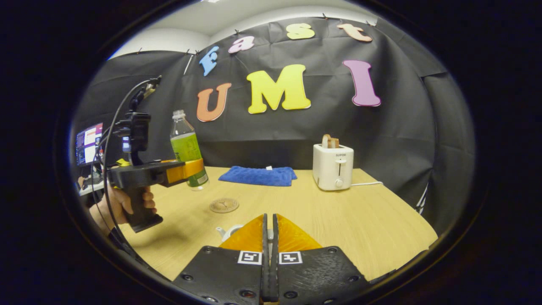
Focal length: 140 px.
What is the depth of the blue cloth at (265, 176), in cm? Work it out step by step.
Real span: about 36.9 cm
Edge pixels: (221, 175), (296, 177)
Apparent span = sqrt((296 - 221)^2 + (177 - 175)^2) = 75 px
Distance = focal length * real span / apparent span = 140 * 36.9 / 75 = 68.9 cm
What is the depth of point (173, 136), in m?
0.208
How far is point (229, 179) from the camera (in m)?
0.631
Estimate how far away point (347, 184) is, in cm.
44.3
